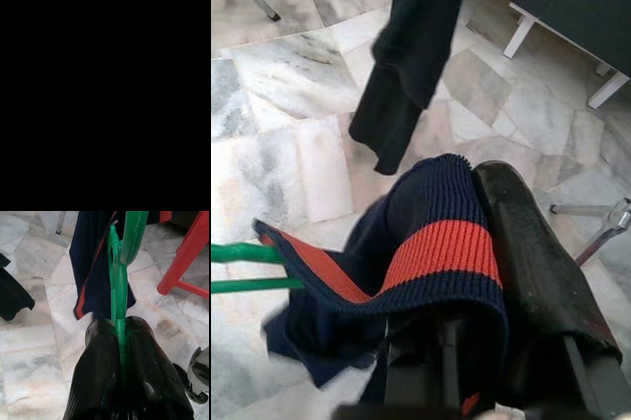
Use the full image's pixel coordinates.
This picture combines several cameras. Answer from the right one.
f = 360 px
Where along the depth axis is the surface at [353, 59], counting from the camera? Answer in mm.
It's about 1144 mm away.

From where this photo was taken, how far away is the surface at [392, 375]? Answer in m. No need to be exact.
Roughly 0.08 m from the viewpoint.

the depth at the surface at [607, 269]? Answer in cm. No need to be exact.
Its depth is about 109 cm.

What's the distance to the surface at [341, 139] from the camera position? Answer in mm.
Around 988 mm.

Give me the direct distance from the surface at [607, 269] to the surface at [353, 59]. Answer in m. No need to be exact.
About 1.03 m apart.

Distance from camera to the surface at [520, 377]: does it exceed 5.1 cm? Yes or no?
yes

